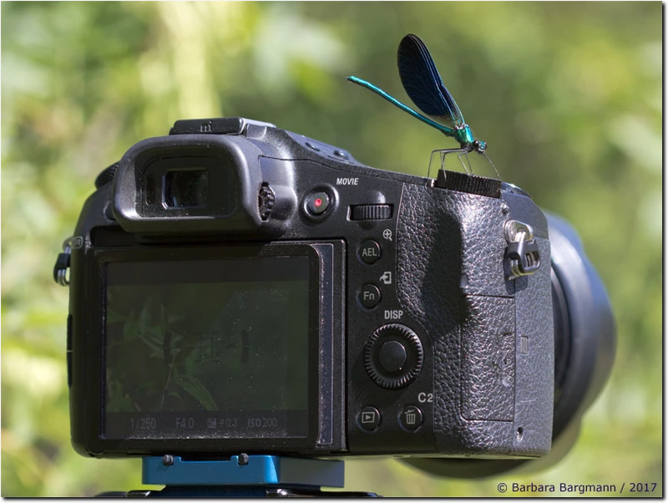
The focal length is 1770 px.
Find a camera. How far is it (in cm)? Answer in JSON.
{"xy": [321, 306], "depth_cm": 51.0}
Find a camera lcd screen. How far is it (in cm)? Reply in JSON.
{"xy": [208, 348], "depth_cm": 52.2}
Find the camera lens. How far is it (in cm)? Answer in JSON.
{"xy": [569, 356], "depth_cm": 58.3}
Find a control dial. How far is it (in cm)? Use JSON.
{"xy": [393, 356], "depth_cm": 50.6}
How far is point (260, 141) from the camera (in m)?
0.523
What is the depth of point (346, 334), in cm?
51.1
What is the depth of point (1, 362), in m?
0.729
